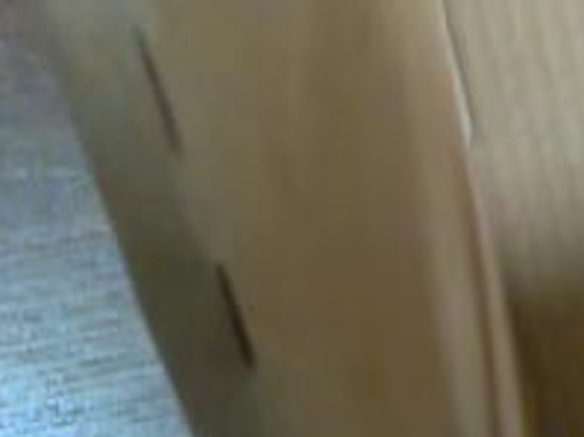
1. Compute the depth of the surface at (42, 332) in camera coordinates.
(A) 11.8 inches
(B) 2.1 inches
(C) 6.6 inches
(D) 3.7 inches
C
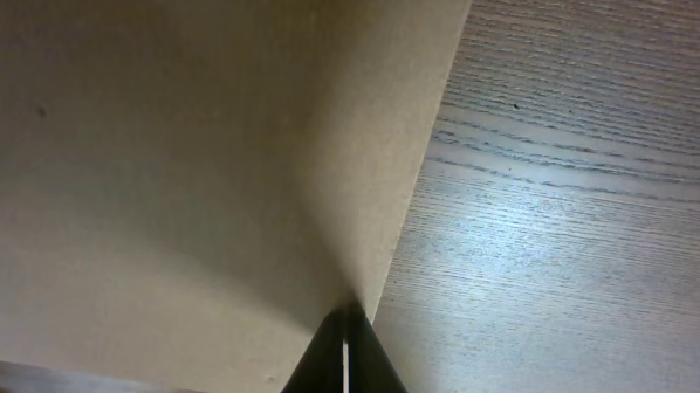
2. Compute the depth of the surface at (416, 236) in camera coordinates.
(A) 8.3 inches
(B) 13.7 inches
A
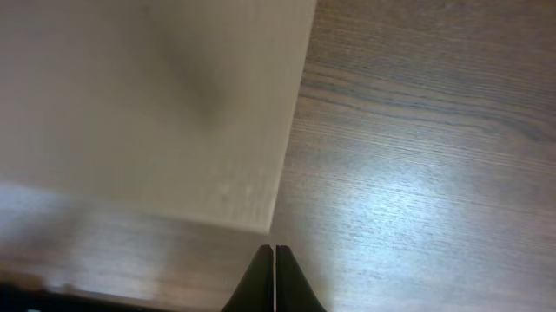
3. Compute the depth of the surface at (505, 29) in camera coordinates.
(A) 8.3 inches
(B) 4.4 inches
(C) 2.3 inches
(D) 1.2 inches
A
